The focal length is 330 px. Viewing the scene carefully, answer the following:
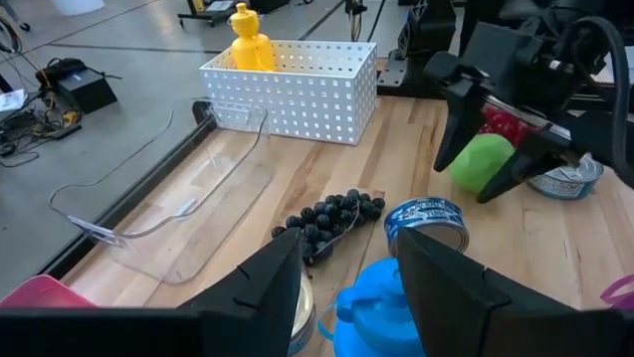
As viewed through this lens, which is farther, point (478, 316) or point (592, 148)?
point (592, 148)

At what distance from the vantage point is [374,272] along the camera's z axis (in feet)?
0.59

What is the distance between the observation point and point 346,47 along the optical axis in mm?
591

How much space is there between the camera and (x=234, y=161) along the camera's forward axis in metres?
0.56

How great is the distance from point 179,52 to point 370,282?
13.856 ft

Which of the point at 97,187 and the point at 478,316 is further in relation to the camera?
the point at 97,187

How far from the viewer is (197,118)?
0.66 m

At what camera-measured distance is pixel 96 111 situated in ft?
9.40

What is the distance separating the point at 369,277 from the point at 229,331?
5.71 inches

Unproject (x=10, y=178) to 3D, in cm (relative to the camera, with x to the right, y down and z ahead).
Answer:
(-207.7, 0.0, 221.4)

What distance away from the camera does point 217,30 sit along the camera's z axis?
4.28 m

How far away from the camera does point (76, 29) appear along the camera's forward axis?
179.01 inches

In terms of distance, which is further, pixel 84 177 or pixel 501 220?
pixel 84 177

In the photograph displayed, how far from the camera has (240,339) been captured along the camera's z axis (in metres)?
0.05

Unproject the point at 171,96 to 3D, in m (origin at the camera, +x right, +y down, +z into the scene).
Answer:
(-1.301, -0.736, 2.920)

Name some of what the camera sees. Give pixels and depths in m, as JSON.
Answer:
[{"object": "blue cup", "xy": [379, 310], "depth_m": 0.173}]

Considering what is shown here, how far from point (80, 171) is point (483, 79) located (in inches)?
101.57

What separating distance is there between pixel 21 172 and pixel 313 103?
268.0 centimetres
